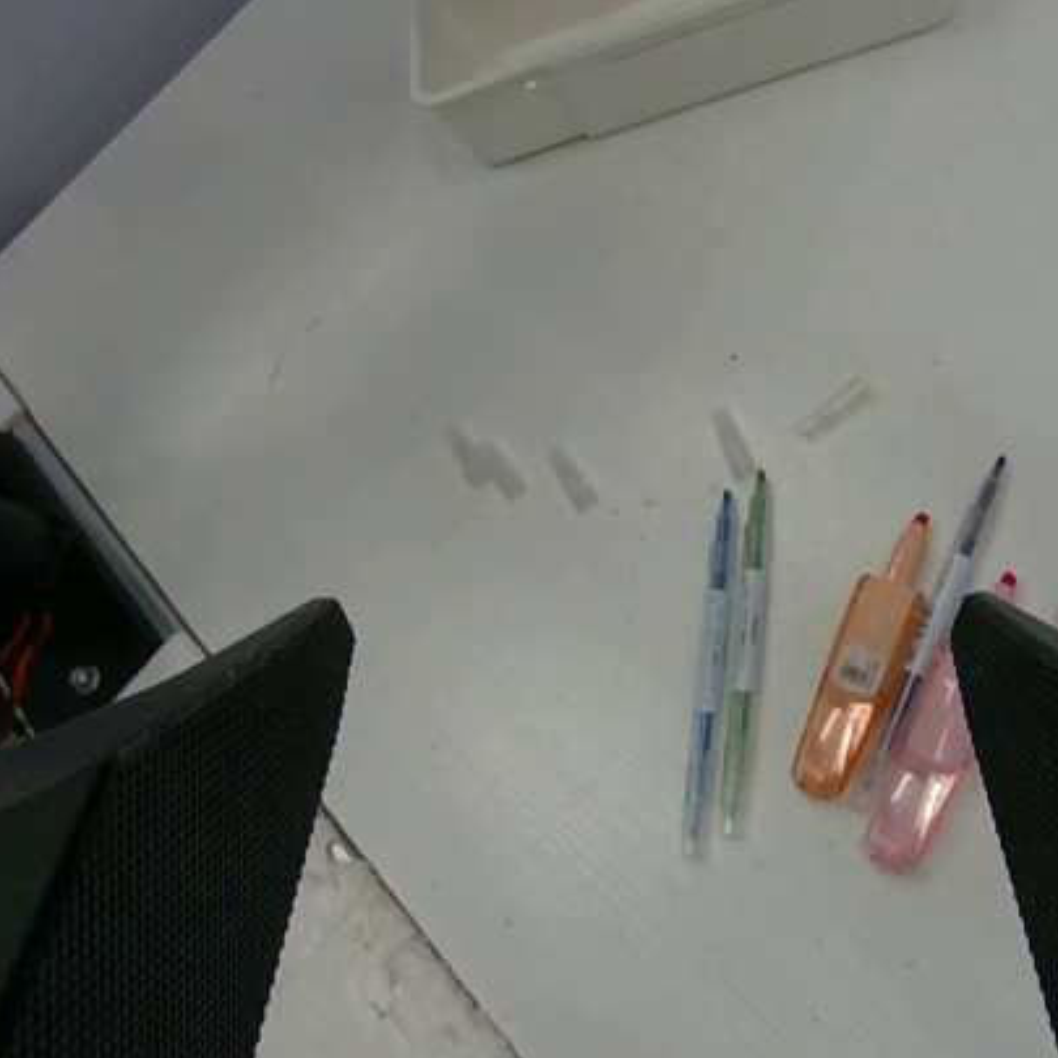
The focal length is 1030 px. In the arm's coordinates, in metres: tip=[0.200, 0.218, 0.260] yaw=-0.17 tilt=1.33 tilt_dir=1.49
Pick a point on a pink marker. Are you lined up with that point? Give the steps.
Pink marker: at (933, 756)
Going straight down, the gripper lands at: (884, 805)
Offset right in the picture ≈ 0.019 m
Offset up in the picture ≈ 0.015 m
Picture right, in the arm's axes = (cos(yaw), sin(yaw)) = (cos(-0.17), sin(-0.17)) = (0.986, -0.169)
Picture up, in the arm's axes = (-sin(yaw), cos(yaw)) = (0.169, 0.986)
Move = offset right · picture right + offset up · picture up = 0.019 · (0.986, -0.169) + 0.015 · (0.169, 0.986) = (0.021, 0.012) m
New position = tip + move = (0.200, 0.218) + (0.021, 0.012) = (0.221, 0.230) m
Length of the move = √(0.021² + 0.012²) = 0.024 m
Lined up (within 0.02 m)? 0.024 ≥ 0.02, so no
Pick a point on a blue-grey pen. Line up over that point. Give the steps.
Blue-grey pen: at (719, 612)
Going straight down, the gripper lands at: (884, 805)
Offset right in the picture ≈ -0.058 m
Offset up in the picture ≈ 0.075 m
Picture right, in the arm's axes = (cos(yaw), sin(yaw)) = (cos(-0.17), sin(-0.17)) = (0.986, -0.169)
Picture up, in the arm's axes = (-sin(yaw), cos(yaw)) = (0.169, 0.986)
Move = offset right · picture right + offset up · picture up = -0.058 · (0.986, -0.169) + 0.075 · (0.169, 0.986) = (-0.045, 0.084) m
New position = tip + move = (0.200, 0.218) + (-0.045, 0.084) = (0.155, 0.302) m
Length of the move = √((-0.045)² + 0.084²) = 0.095 m
Lined up before the move (within 0.02 m)? 0.095 ≥ 0.02, so no
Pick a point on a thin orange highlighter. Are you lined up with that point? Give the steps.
Thin orange highlighter: at (886, 607)
Going straight down, the gripper lands at: (884, 805)
Offset right in the picture ≈ 0.007 m
Offset up in the picture ≈ 0.070 m
Picture right, in the arm's axes = (cos(yaw), sin(yaw)) = (cos(-0.17), sin(-0.17)) = (0.986, -0.169)
Picture up, in the arm's axes = (-sin(yaw), cos(yaw)) = (0.169, 0.986)
Move = offset right · picture right + offset up · picture up = 0.007 · (0.986, -0.169) + 0.070 · (0.169, 0.986) = (0.019, 0.068) m
New position = tip + move = (0.200, 0.218) + (0.019, 0.068) = (0.219, 0.286) m
Length of the move = √(0.019² + 0.068²) = 0.071 m
Lined up (within 0.02 m)? 0.071 ≥ 0.02, so no
